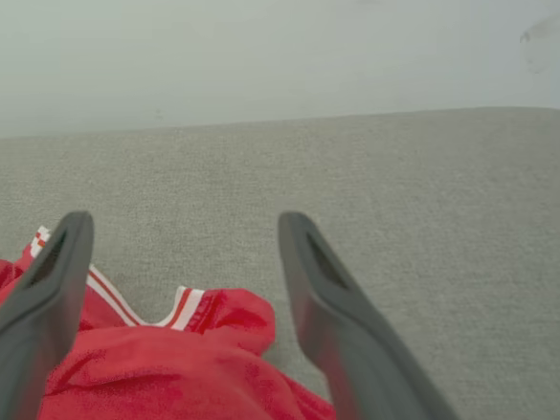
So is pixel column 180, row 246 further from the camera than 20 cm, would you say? Yes.
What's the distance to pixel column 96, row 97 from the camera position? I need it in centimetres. 60.4 cm.
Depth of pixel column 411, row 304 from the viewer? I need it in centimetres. 28.1 cm.
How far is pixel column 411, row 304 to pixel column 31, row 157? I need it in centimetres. 35.7 cm.
